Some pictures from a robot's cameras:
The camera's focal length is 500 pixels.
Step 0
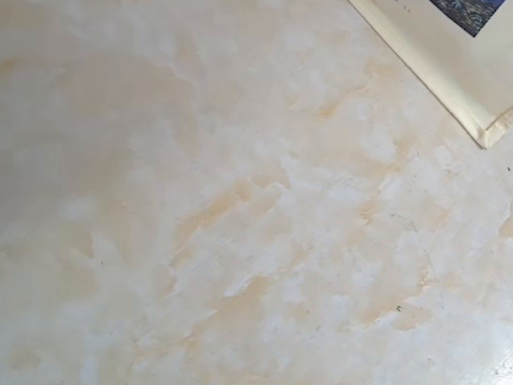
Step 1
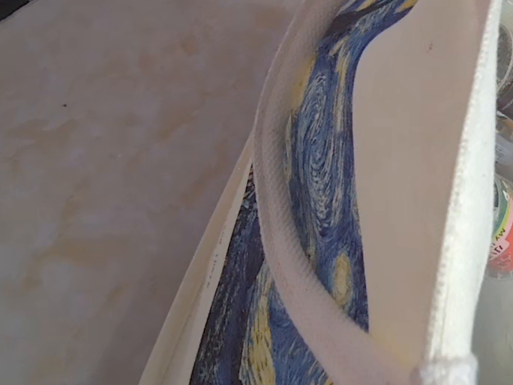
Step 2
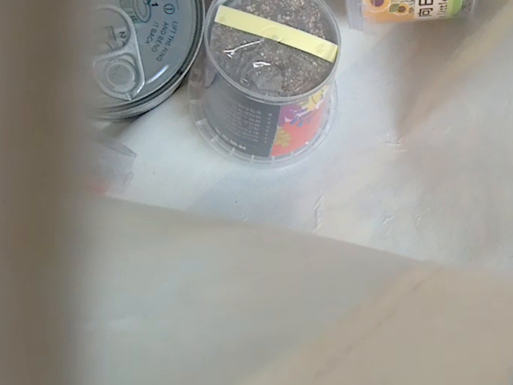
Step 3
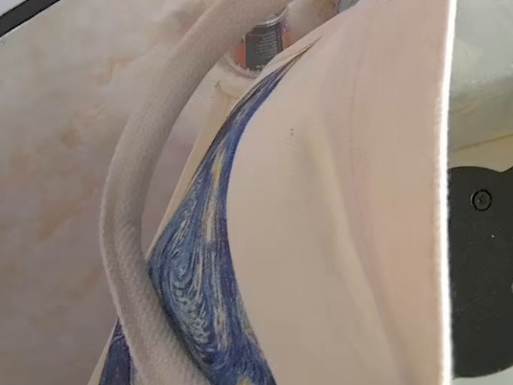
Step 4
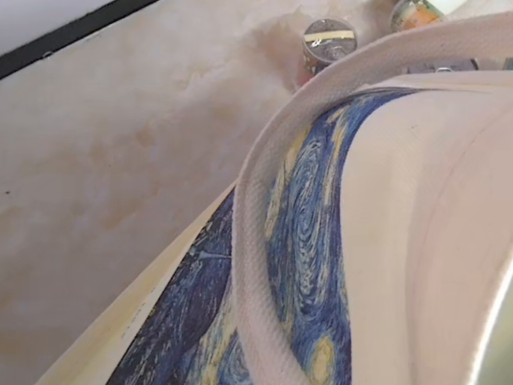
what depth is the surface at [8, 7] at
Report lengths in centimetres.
53.5 cm.

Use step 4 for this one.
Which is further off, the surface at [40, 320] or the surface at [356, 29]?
The surface at [356, 29].

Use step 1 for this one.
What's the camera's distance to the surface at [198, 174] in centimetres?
43.9 cm.

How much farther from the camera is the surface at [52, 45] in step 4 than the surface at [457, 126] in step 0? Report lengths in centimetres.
20.0 cm.

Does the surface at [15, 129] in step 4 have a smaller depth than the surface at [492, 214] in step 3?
No.

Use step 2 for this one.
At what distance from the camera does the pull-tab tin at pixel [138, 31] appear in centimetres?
20.9 cm.

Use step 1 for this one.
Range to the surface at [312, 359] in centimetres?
14.6 cm.

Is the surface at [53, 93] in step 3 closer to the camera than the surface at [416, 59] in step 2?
No.

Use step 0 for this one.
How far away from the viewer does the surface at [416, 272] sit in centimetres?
33.0 cm.

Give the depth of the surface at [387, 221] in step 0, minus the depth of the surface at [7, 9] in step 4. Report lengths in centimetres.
-20.0 cm.

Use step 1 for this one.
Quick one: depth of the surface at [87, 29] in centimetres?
48.7 cm.

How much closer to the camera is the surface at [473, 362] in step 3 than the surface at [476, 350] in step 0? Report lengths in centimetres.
18.2 cm.

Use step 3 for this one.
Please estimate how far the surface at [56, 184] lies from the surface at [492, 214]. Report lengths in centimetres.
39.1 cm.

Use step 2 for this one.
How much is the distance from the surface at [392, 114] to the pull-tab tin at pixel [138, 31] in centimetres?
12.8 cm.

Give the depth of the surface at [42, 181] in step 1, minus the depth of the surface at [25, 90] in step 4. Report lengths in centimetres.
-7.1 cm.

